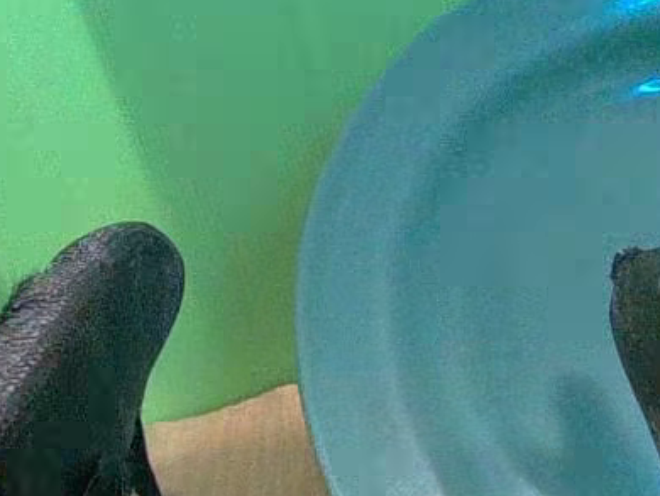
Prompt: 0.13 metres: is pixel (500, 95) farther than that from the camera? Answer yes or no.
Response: yes

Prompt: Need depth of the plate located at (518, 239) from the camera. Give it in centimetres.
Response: I'd say 18.0 centimetres.

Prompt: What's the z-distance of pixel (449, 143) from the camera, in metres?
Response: Around 0.182 metres.

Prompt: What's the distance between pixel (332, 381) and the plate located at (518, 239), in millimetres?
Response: The distance is about 68 millimetres.

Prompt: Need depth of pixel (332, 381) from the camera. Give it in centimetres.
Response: Around 14.2 centimetres.

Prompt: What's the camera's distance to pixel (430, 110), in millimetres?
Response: About 181 millimetres from the camera.

